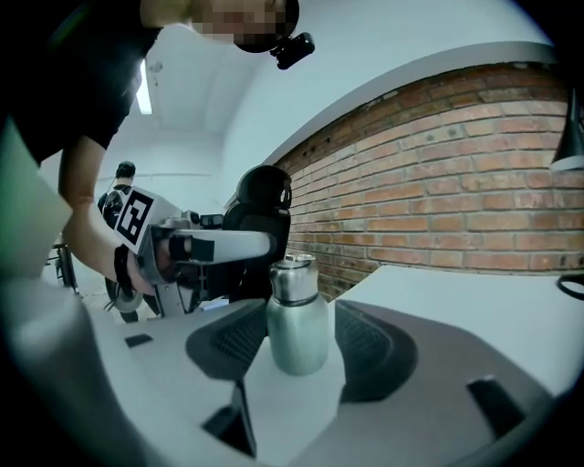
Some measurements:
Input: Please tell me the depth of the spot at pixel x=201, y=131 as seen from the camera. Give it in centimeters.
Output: 269 centimeters.
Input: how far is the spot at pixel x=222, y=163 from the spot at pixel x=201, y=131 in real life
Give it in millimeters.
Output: 1248 millimeters.
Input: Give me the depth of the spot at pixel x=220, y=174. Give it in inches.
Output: 118 inches.
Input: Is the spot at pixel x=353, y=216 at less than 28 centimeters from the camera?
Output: No.
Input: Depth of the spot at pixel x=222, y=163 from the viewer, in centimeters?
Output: 284 centimeters.
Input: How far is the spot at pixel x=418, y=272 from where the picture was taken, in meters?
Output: 0.37 meters.
